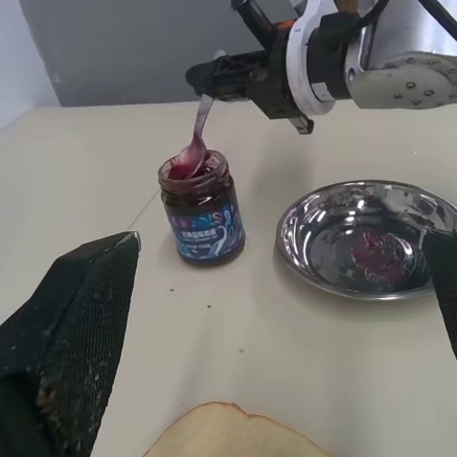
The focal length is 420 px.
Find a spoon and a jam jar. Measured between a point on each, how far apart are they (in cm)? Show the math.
Spoon: at (196, 142), depth ≈ 31.6 cm
Jam jar: at (201, 211), depth ≈ 30.3 cm
Difference across the image ≈ 5.3 cm
Depth difference = 31.6 - 30.3 = 1.3 cm
Straight-line distance = √(difference across the image² + depth difference²) = √(5.3² + 1.3²) = 5.5 cm
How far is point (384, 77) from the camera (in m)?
0.235
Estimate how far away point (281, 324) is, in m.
0.280
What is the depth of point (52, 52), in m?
0.786
